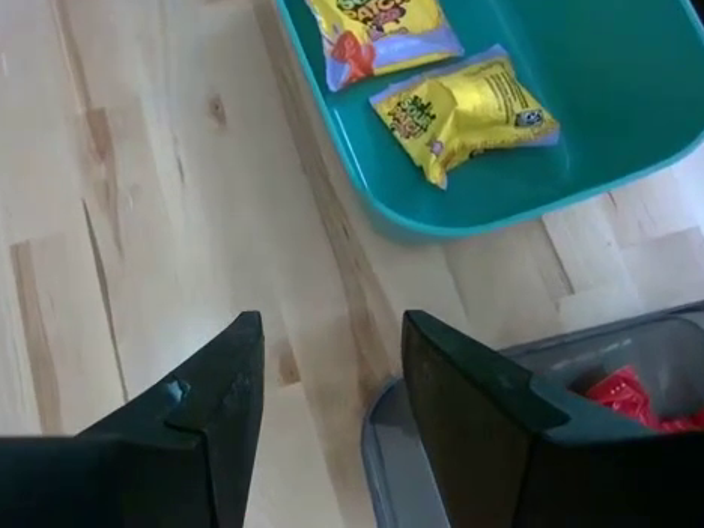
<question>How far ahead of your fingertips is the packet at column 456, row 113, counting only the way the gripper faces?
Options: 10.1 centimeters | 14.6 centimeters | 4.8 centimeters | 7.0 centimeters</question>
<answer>14.6 centimeters</answer>
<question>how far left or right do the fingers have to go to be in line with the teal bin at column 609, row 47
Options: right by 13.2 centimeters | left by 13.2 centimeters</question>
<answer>right by 13.2 centimeters</answer>
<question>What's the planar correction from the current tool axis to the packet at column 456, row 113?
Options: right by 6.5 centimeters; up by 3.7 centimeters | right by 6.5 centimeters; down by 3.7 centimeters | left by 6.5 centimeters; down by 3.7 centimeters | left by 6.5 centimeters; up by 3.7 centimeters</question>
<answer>right by 6.5 centimeters; up by 3.7 centimeters</answer>
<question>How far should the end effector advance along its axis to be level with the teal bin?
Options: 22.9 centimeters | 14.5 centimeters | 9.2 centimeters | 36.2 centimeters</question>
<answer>14.5 centimeters</answer>
